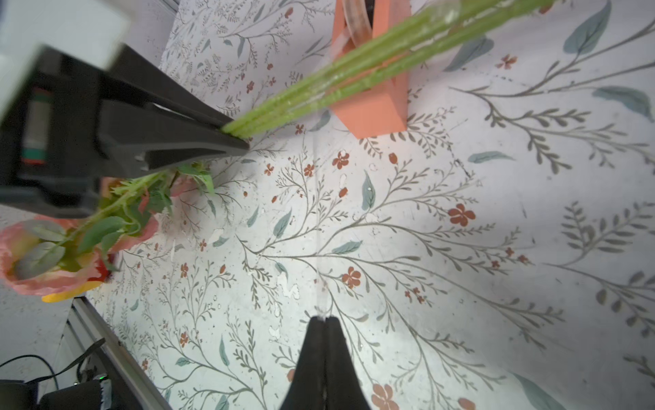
Input: Can you tell how far the spot at pixel (221, 202) is from the camera? Round it.
Output: 12 inches
Input: Please compute the straight-line distance between the spot at pixel (485, 234) and the spot at pixel (526, 62). Round it.
Output: 4 inches
Input: Tell me by how much the spot at pixel (318, 305) is farther from the camera than the spot at pixel (495, 286). Round it.
Output: 2 inches
Input: Any idea how far the spot at pixel (531, 287) is from the spot at pixel (470, 359)? Round it.
Output: 2 inches
Input: How far is the spot at pixel (318, 305) located from the spot at pixel (495, 286)? Round it.
Output: 5 inches
Input: Find the distance between the spot at pixel (531, 287) and the camera. Round it.
Output: 5 inches
Input: Is distance camera to the spot at pixel (526, 62) smaller than 10 inches? (Y/N)
Output: Y
